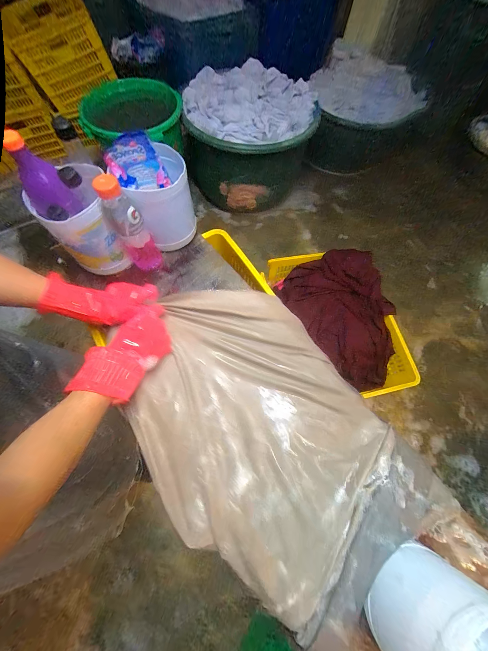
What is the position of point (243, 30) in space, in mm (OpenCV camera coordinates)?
(-3, -1595, 1204)

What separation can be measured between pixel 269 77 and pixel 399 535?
1795 millimetres

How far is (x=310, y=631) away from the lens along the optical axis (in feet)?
1.055

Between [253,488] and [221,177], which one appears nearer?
[253,488]

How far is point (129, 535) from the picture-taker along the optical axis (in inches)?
32.79

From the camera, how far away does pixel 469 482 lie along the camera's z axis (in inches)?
37.32

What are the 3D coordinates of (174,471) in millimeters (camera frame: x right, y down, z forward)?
(-127, 267, 408)

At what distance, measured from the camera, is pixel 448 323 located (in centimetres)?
125.0

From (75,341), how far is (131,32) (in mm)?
2026

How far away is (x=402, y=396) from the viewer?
3.526 feet

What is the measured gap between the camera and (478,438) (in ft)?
3.316

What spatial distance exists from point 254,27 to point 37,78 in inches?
46.33

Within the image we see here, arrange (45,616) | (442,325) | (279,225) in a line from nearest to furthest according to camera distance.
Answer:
(45,616), (442,325), (279,225)

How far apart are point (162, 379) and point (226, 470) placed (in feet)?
0.693

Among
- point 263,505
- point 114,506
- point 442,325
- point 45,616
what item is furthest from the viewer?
point 442,325

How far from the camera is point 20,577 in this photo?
1.433 ft

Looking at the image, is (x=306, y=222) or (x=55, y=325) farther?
(x=306, y=222)

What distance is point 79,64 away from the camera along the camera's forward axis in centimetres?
117.7

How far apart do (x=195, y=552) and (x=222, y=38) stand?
2607 millimetres

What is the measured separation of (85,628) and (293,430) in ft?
3.565

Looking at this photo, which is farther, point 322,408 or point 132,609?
point 132,609

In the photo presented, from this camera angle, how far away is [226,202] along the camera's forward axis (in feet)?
4.496

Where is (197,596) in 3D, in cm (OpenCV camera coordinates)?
(-16.1, 94.6, 77.5)
